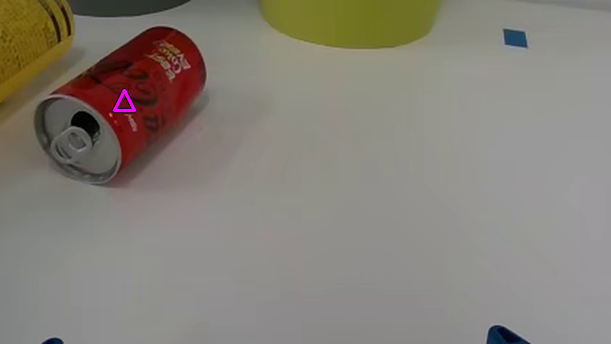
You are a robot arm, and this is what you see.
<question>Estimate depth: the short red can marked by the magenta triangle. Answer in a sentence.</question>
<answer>It's 293 mm away.</answer>
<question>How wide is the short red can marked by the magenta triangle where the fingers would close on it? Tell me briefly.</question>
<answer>Somewhere near 52 mm.</answer>
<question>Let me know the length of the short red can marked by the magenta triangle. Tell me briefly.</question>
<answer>Roughly 110 mm.</answer>
